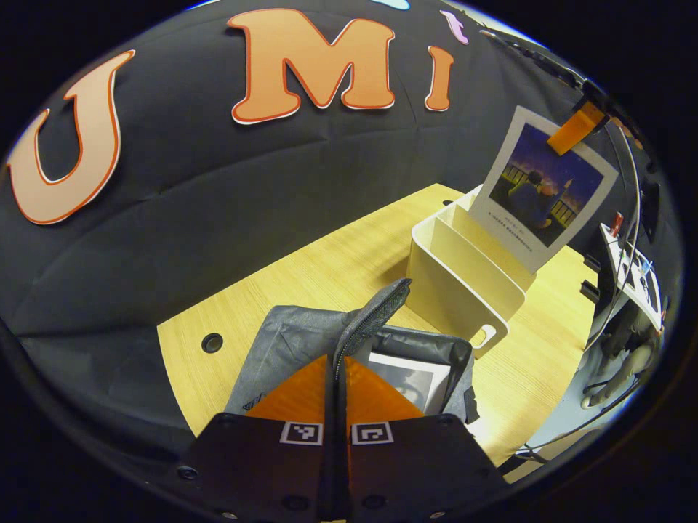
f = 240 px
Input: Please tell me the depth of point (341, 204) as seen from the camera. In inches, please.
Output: 24.2 inches
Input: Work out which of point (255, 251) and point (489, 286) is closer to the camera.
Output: Point (489, 286)
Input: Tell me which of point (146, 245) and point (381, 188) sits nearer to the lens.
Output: Point (146, 245)
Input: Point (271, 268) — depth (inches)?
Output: 23.3 inches
